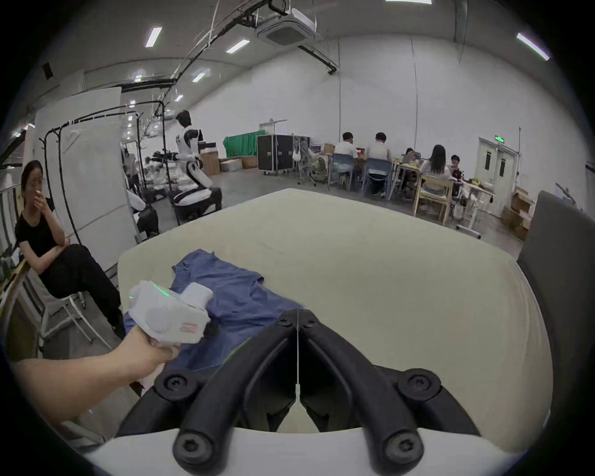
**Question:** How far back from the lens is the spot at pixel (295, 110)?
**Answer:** The distance from the camera to the spot at pixel (295, 110) is 575.4 centimeters.

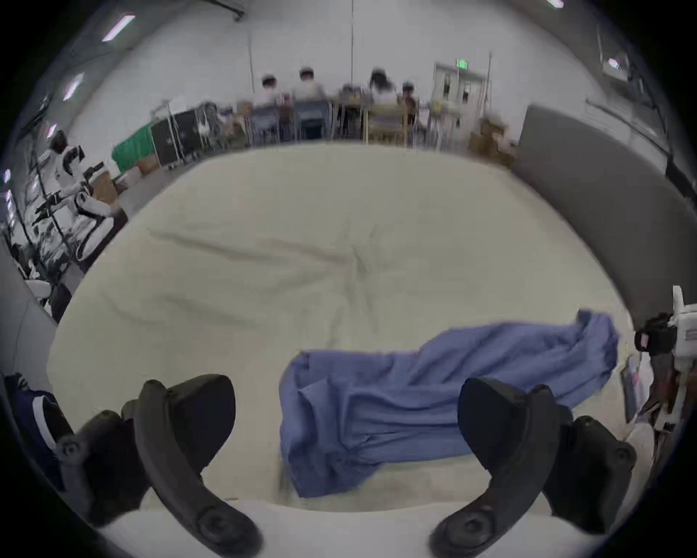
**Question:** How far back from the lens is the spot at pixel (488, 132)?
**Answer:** The distance from the camera to the spot at pixel (488, 132) is 363.6 centimeters.

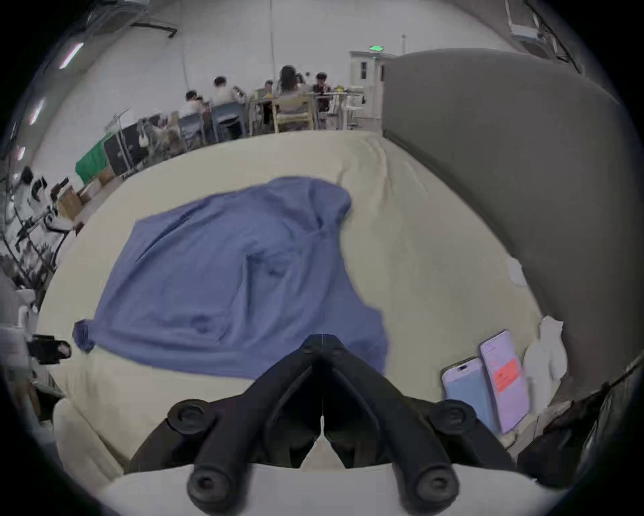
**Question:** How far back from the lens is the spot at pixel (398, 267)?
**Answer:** The distance from the camera to the spot at pixel (398, 267) is 30.3 centimeters.

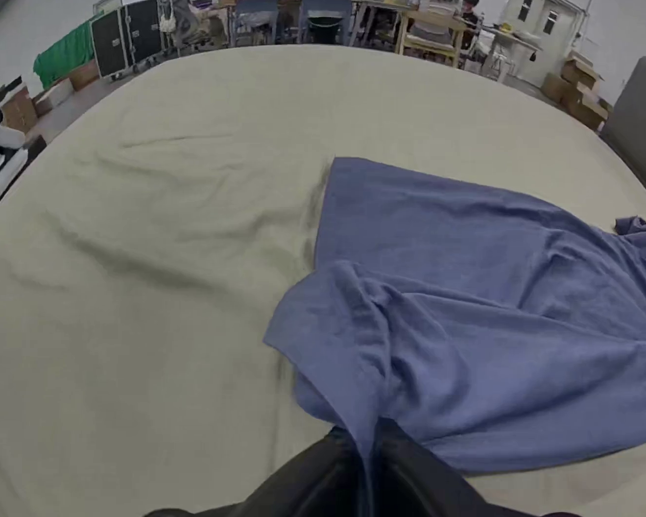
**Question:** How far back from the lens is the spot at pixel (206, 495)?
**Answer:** The distance from the camera to the spot at pixel (206, 495) is 12.8 centimeters.

